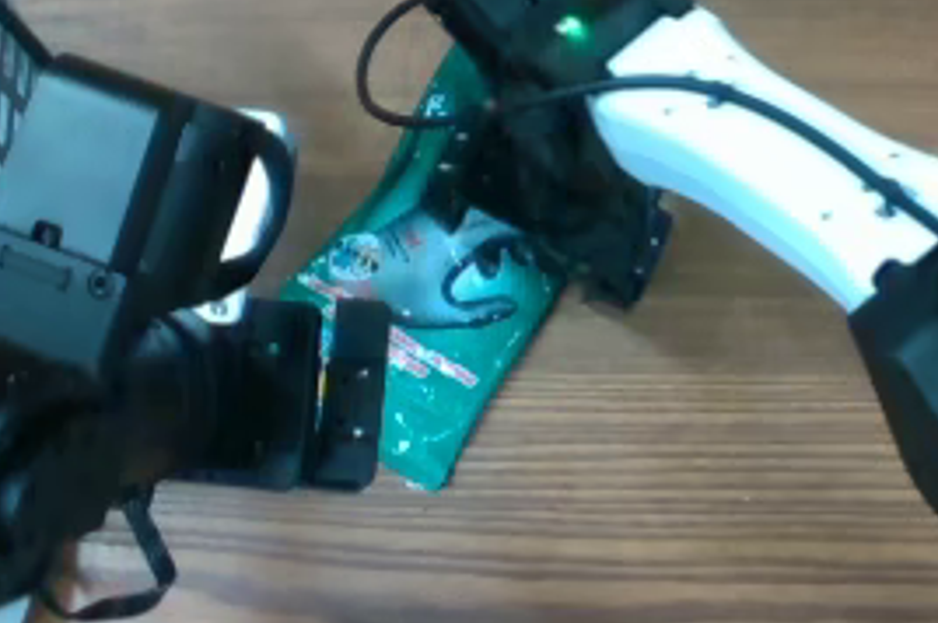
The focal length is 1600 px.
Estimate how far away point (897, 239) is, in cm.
53.8
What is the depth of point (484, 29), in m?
0.756
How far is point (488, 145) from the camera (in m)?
0.840
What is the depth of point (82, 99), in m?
0.418
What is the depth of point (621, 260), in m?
0.833
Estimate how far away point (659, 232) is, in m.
0.877
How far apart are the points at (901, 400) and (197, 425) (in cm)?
22.8
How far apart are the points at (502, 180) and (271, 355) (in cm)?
30.8
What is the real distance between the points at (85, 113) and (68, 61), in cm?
1.6
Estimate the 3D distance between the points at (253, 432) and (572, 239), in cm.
31.4
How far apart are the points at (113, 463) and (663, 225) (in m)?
0.499
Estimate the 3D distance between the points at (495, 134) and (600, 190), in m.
0.087
